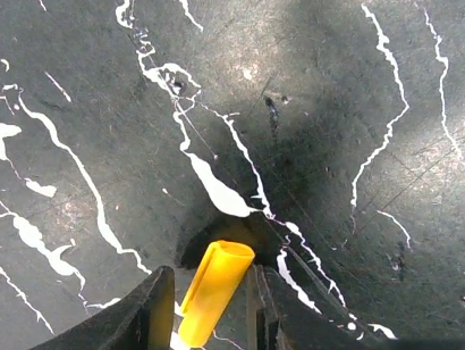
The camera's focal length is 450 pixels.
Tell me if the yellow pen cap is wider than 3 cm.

No

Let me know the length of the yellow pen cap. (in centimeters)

4.0

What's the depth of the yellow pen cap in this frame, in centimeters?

14.4

